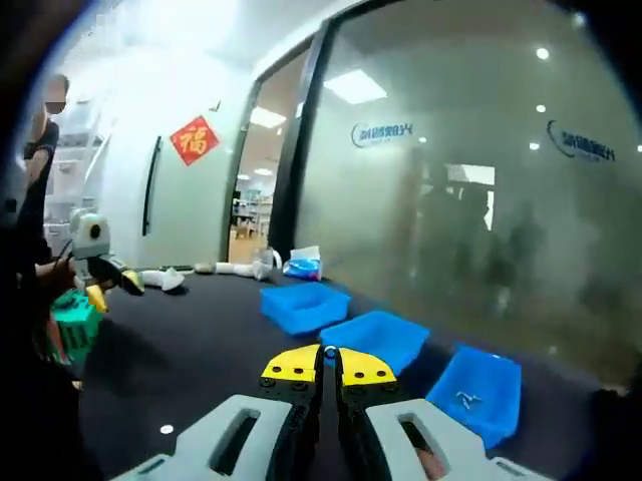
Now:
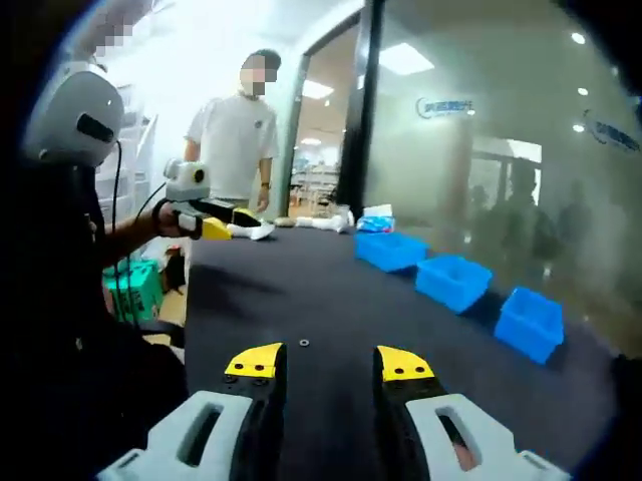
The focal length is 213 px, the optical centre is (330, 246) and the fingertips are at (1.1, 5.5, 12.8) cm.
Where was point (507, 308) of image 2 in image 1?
[445, 383]
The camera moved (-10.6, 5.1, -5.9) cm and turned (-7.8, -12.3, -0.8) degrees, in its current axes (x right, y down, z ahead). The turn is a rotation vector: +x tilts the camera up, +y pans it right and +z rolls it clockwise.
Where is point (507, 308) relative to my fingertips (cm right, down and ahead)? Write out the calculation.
In image 1: (445, 383)
Lens distortion: too large to triangulate
Depth by eye ≈ 21.8 cm
Right of the camera ≈ 25.4 cm
Down from the camera ≈ 8.8 cm
Offset = (right, down, depth) - fingertips = (25.4, 8.8, 21.8) - (1.1, 5.5, 12.8) = (24.3, 3.3, 9.0) cm
Between the fingers? no
